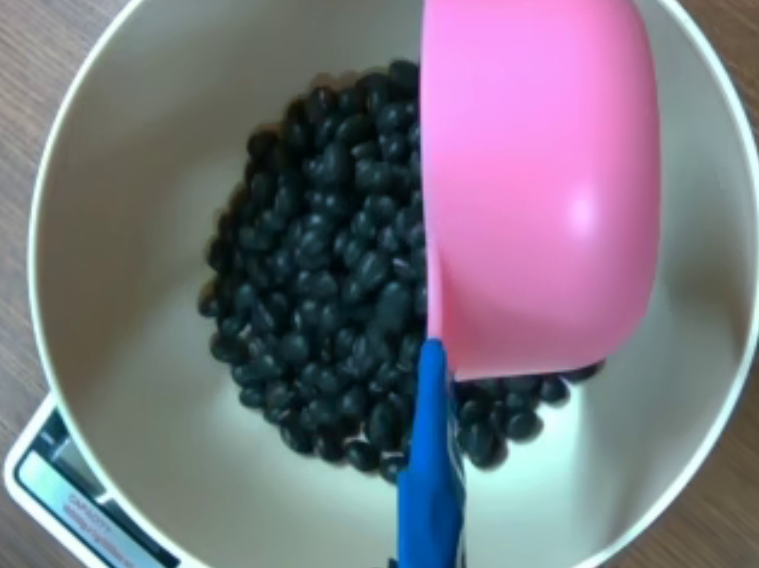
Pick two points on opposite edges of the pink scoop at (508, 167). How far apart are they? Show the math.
Actual size ≈ 3.7 cm
Edge pixels: (424, 167), (658, 167)
Size in the image = 658 − 424 = 234 px
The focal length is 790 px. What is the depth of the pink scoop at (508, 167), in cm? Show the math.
Depth = focal length × actual size ÷ size in the image = 790 × 3.7 ÷ 234 = 12.5 cm
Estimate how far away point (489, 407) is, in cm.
22.9
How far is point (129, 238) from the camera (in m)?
0.21
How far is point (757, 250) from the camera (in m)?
0.17
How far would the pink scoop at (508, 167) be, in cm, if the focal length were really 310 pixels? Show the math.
Depth = focal length × actual size ÷ size in the image = 310 × 3.7 ÷ 234 = 4.9 cm
